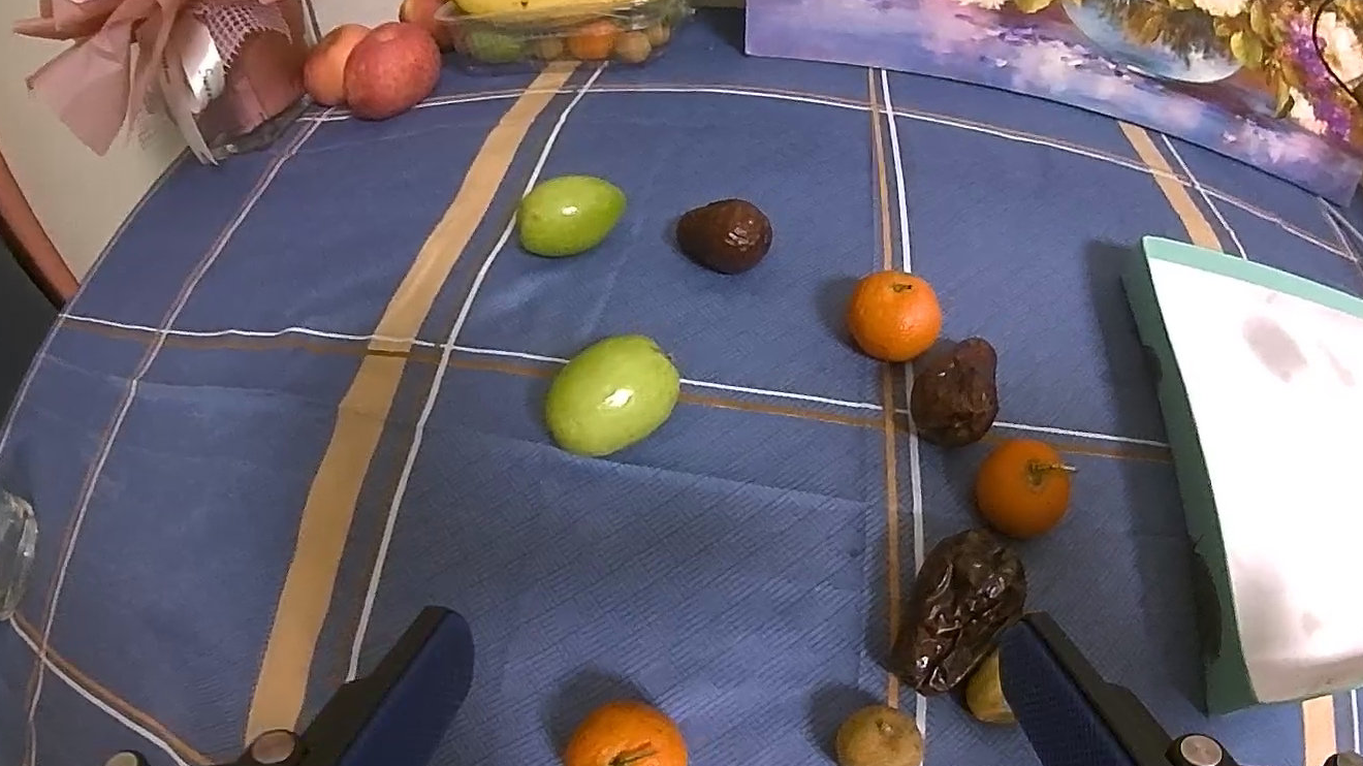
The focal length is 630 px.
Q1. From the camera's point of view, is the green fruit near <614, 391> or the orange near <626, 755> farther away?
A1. the green fruit

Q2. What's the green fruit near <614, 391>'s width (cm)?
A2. I'd put it at 5.0 centimeters.

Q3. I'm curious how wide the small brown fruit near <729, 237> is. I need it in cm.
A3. Close to 4.2 centimeters.

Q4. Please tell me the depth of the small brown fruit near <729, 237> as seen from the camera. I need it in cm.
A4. Roughly 26.8 centimeters.

